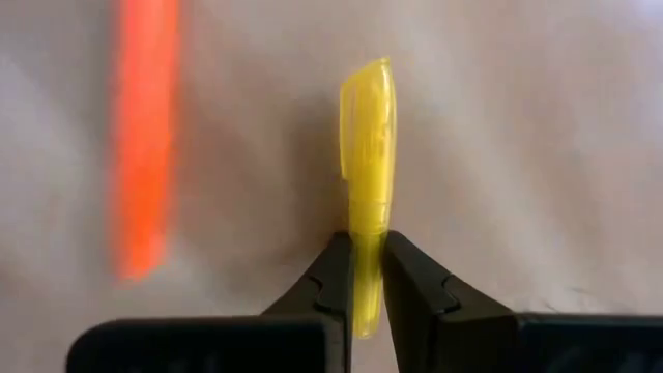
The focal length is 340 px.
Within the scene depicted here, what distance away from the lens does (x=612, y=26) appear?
119mm

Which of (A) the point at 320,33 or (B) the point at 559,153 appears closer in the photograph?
(A) the point at 320,33

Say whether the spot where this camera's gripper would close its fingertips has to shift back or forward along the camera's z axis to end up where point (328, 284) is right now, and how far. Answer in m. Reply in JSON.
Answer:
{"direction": "back", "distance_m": 0.039}

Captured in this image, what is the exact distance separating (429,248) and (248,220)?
6.9 cm

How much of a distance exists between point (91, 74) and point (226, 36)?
0.041 metres

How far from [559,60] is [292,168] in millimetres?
102

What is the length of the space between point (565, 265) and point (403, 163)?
0.087m

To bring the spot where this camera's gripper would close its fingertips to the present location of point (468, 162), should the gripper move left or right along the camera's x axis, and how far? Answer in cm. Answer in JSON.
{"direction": "right", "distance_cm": 3.8}

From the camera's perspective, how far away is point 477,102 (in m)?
0.118

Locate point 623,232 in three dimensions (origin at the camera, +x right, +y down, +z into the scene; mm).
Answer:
(122, 20, 142)

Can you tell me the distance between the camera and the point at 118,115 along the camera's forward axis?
10.2cm

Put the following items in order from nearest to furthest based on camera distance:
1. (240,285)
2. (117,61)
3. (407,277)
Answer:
(407,277) → (117,61) → (240,285)

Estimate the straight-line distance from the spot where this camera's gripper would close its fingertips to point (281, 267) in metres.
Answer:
0.034

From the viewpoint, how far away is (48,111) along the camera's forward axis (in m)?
0.099

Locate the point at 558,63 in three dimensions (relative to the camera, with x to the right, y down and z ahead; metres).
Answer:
(0.080, -0.044, 0.119)

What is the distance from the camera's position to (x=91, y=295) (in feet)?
0.378

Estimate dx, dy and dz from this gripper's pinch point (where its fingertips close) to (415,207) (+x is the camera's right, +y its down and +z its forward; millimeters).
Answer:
(19, -11, 15)

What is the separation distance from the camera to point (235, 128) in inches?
4.25

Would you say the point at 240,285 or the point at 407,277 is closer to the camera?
the point at 407,277

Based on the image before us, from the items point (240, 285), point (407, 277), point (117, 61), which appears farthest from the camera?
point (240, 285)

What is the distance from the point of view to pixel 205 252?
0.380 ft

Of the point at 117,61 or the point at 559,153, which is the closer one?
the point at 117,61

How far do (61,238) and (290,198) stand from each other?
7.6cm

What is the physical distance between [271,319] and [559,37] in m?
0.135

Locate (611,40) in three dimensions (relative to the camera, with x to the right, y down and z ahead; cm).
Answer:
(9.9, -5.3, 12.0)

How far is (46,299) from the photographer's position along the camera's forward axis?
0.113 meters

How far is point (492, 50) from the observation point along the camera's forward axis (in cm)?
11.4
